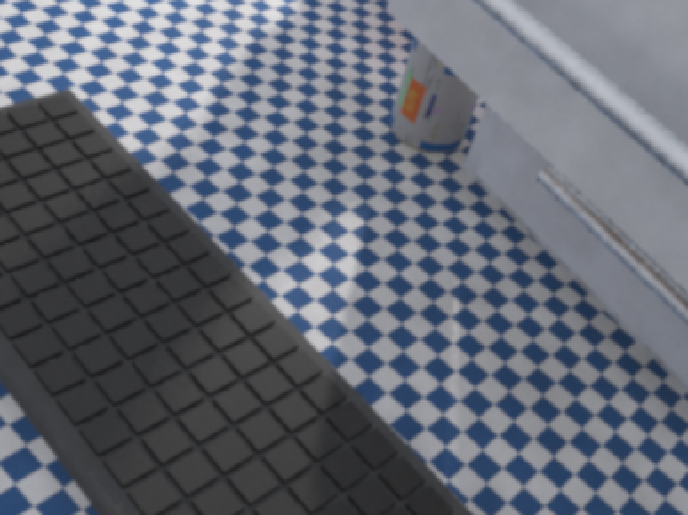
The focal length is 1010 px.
How far back from the lens is pixel (244, 334), in m? Roughly is fine. Reply in plain English. 0.52 m.
How far back from the lens is the keyboard @ (208, 421), in m? Roughly is fine. Reply in plain English. 0.48 m.
How far back from the lens is pixel (459, 475), in m? Roughly is fine. Reply in plain English. 0.51 m.
How far back from the lens is pixel (24, 242), in m? Roughly is fine. Reply in plain English. 0.54 m.
